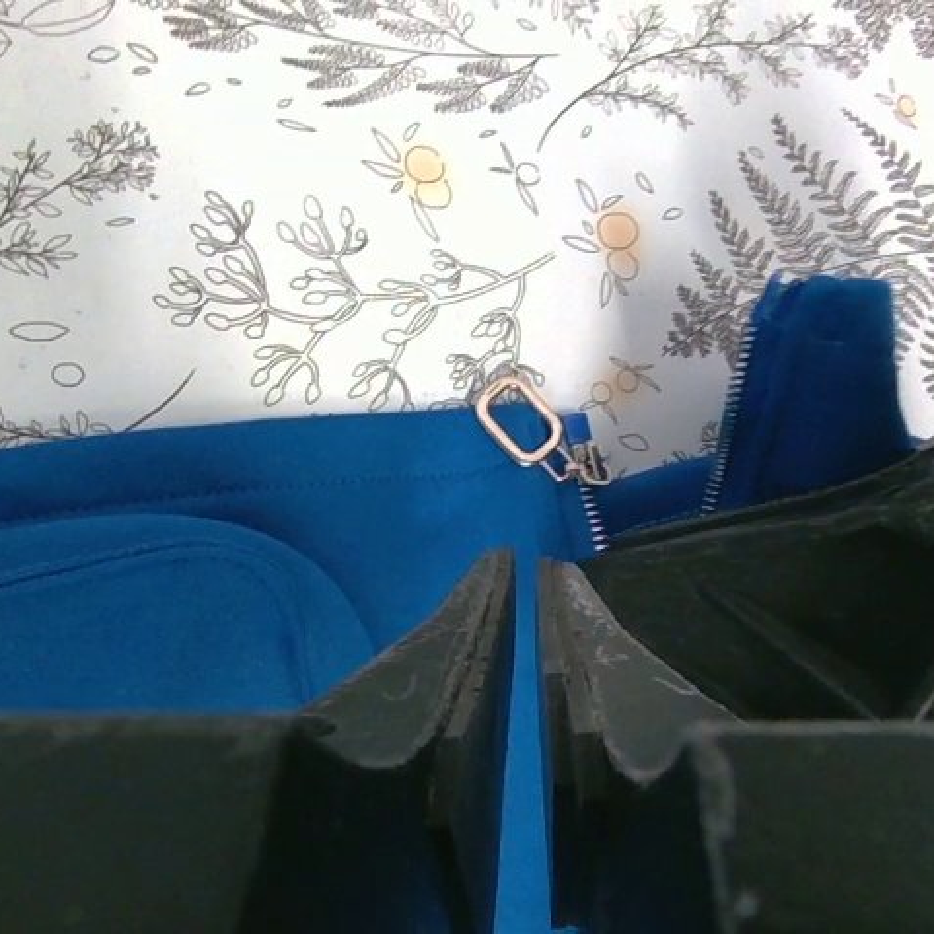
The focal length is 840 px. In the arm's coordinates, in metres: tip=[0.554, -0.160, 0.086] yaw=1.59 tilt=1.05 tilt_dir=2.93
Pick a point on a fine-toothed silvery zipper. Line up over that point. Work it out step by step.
Fine-toothed silvery zipper: at (574, 462)
Where the gripper would land: (429, 583)
Gap right in the image ≈ 0.040 m
Gap up in the image ≈ 0.032 m
Image right, in the arm's axes = (cos(yaw), sin(yaw)) = (cos(1.59), sin(1.59)) = (-0.019, 1.000)
Image up, in the arm's axes = (-sin(yaw), cos(yaw)) = (-1.000, -0.019)
Move = gap right × image right + gap up × image up = 0.040 × (-0.019, 1.000) + 0.032 × (-1.000, -0.019) = (-0.033, 0.039) m
Target = tip + move = (0.554, -0.160) + (-0.033, 0.039) = (0.521, -0.121) m
Distance to move = √((-0.033)² + 0.039²) = 0.051 m
Already lined up (within 0.02 m)? 0.051 ≥ 0.02, so no
